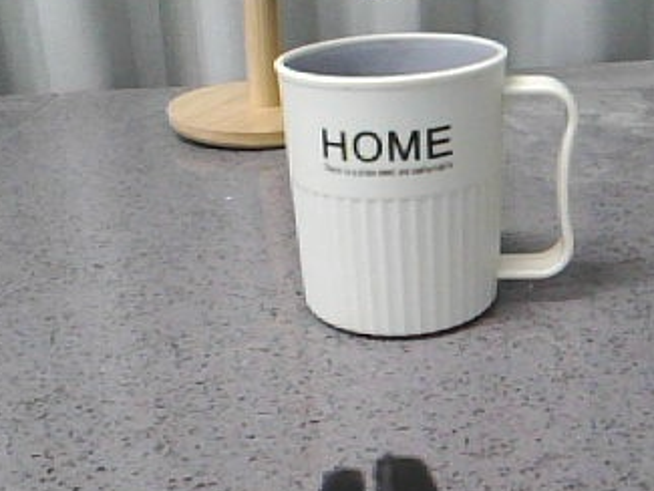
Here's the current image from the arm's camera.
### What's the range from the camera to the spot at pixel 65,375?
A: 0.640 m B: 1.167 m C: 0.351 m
C: 0.351 m

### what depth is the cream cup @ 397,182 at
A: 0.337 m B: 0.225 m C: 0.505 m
A: 0.337 m

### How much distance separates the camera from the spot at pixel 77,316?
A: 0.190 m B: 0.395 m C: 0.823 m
B: 0.395 m

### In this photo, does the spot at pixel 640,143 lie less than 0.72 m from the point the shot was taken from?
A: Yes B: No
A: Yes

